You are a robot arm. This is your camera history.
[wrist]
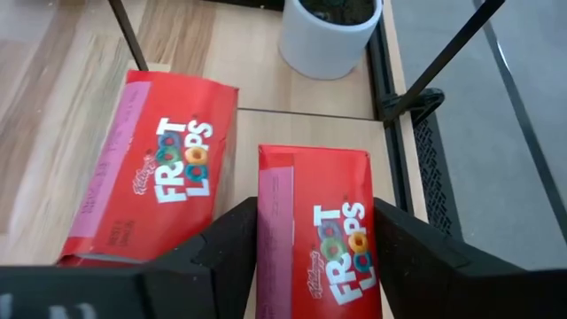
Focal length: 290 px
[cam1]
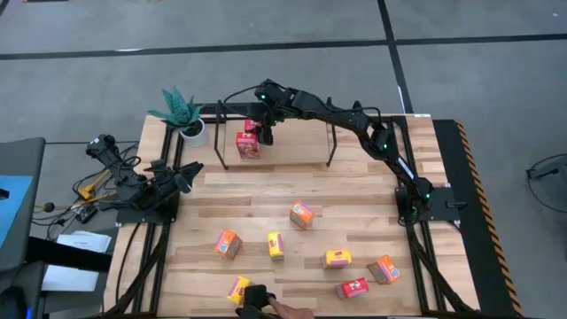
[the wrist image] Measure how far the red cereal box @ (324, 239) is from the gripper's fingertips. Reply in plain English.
0.9 inches in a straight line.
